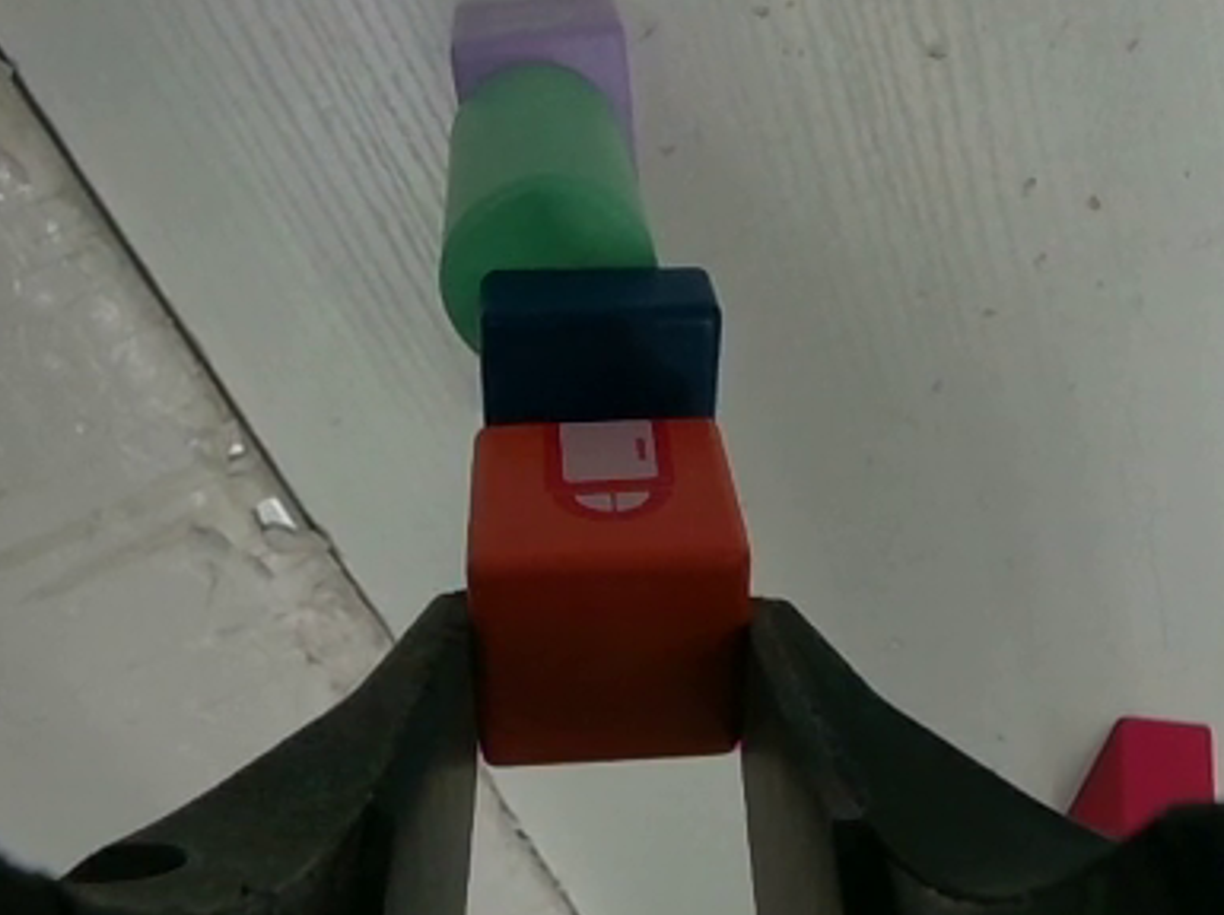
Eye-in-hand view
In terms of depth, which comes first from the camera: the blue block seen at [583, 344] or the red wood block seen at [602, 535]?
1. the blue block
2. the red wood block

2

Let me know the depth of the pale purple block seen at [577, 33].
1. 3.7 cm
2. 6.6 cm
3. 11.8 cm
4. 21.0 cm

4

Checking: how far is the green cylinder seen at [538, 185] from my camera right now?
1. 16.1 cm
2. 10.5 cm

1

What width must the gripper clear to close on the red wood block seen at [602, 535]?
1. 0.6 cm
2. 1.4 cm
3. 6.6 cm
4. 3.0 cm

4

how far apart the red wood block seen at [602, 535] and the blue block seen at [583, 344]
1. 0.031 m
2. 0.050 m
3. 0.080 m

1

